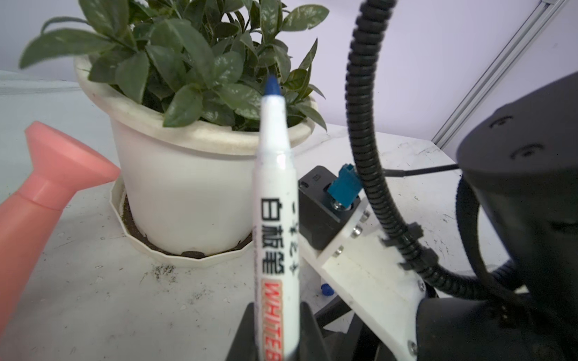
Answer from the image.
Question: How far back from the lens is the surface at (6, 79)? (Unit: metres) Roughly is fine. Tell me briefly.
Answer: Depth: 0.30 m.

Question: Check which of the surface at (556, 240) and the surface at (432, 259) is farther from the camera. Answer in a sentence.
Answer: It's the surface at (432, 259).

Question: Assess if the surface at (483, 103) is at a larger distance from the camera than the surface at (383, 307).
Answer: yes

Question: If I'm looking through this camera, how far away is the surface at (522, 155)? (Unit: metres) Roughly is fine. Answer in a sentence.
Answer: The depth is 0.07 m.

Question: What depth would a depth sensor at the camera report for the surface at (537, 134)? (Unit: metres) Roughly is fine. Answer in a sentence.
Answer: It's roughly 0.07 m from the lens.

